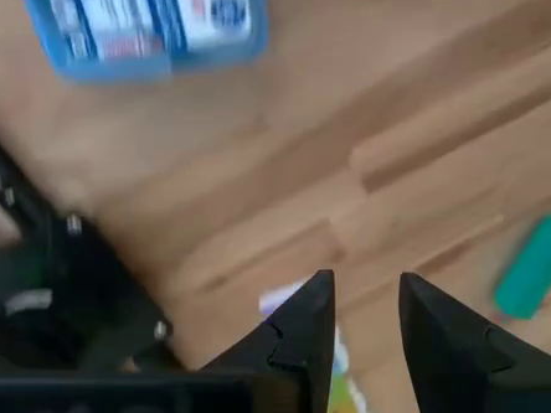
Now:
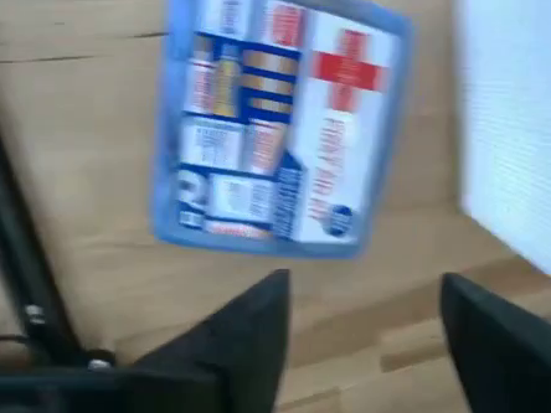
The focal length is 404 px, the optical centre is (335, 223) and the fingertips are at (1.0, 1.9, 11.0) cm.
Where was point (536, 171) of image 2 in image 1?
out of view
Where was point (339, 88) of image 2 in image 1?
out of view
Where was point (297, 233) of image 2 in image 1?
[190, 37]
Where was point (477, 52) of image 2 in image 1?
out of view
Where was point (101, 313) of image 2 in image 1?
[50, 165]
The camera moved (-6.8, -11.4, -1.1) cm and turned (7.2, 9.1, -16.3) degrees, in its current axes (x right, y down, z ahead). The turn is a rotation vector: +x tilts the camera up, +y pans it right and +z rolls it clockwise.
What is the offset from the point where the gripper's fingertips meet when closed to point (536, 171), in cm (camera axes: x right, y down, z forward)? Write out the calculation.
In image 1: out of view, so can't triangulate
Estimated depth: about 21.0 cm
Right of the camera: about 10.6 cm
Down from the camera: about -2.7 cm
Offset = (right, down, depth) - fingertips = (10.6, -2.7, 21.0) - (1.0, 1.9, 11.0) = (9.6, -4.6, 10.0) cm
Between the fingers? no
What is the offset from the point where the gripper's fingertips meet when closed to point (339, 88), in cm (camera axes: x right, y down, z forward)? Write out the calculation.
In image 1: out of view, so can't triangulate
Estimated depth: about 22.6 cm
Right of the camera = (x - centre x) * depth / focal length = (339 - 335) * 22.6 / 404 = 0.2 cm
Down from the camera = (y - centre y) * depth / focal length = (88 - 223) * 22.6 / 404 = -7.6 cm
Offset = (right, down, depth) - fingertips = (0.2, -7.6, 22.6) - (1.0, 1.9, 11.0) = (-0.8, -9.5, 11.6) cm
Between the fingers? no
